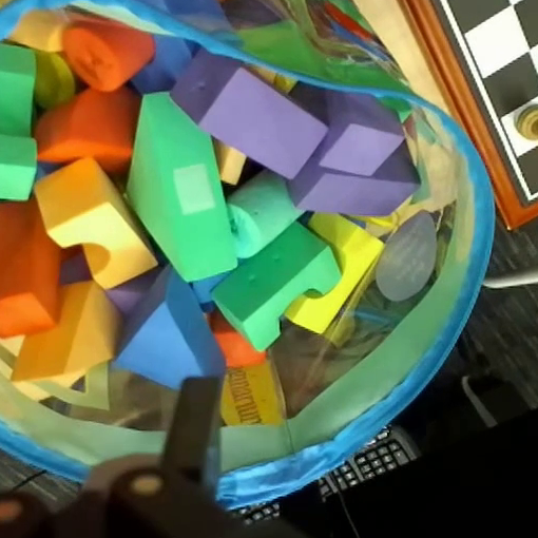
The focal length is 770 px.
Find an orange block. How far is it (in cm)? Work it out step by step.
Pixel: (87, 127)
Edge pixels: (41, 117), (135, 133)
Span in pixels = √((135 − 41)² + (133 − 117)²) = 95 px
Actual span ≈ 5.0 cm
Distance from the camera = focal length × actual span ÷ span in pixels = 770 × 5.0 ÷ 95 = 40.5 cm
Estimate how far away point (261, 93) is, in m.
0.392
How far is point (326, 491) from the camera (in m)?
1.168
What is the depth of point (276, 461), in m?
0.473
